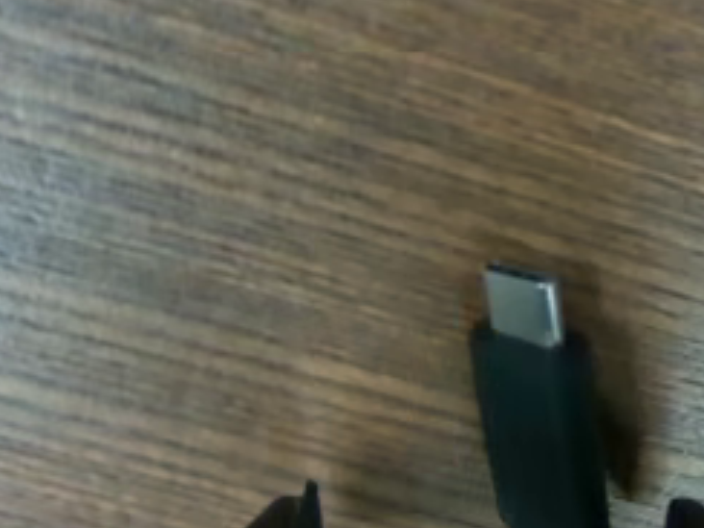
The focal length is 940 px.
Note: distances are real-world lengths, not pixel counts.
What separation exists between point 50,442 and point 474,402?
46 mm

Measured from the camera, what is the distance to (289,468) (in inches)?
4.17

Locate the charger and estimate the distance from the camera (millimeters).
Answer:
[543, 440], 94 millimeters

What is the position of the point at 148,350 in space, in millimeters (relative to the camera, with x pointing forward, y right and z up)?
(101, -20, -9)

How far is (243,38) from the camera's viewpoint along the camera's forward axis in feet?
0.276

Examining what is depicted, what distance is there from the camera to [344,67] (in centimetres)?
8.4

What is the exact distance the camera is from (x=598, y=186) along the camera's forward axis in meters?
0.086

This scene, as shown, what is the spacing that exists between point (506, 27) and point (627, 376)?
0.127ft

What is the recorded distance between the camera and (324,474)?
106mm

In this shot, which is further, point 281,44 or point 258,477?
point 258,477

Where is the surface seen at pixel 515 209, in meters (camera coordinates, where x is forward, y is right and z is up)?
(0.088, 0.016, 0.005)

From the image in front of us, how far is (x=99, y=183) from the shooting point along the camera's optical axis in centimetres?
9.3

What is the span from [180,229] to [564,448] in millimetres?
44

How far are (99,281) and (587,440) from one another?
51 mm

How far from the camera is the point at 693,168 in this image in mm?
83

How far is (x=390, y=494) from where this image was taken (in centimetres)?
10.6

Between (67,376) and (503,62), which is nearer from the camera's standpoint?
(503,62)
